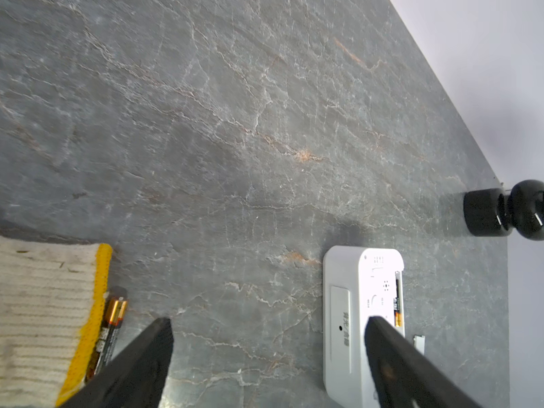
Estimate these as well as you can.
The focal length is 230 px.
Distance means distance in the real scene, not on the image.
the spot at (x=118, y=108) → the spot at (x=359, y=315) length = 9.4 in
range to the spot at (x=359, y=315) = 7.8 in
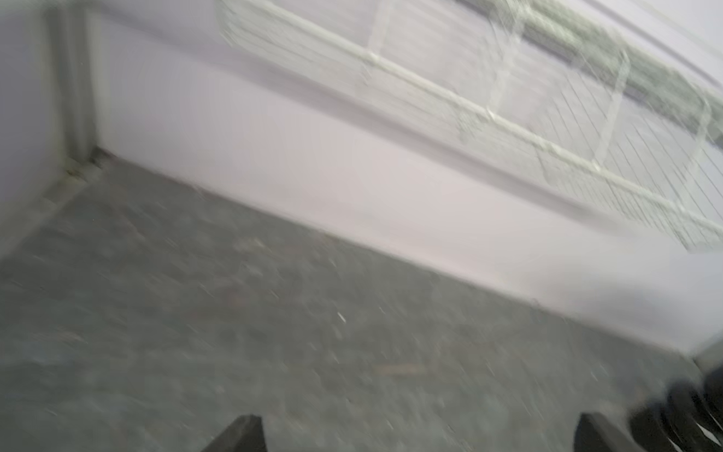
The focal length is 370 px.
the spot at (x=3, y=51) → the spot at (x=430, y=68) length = 17.2 in
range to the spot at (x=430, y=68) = 17.8 in
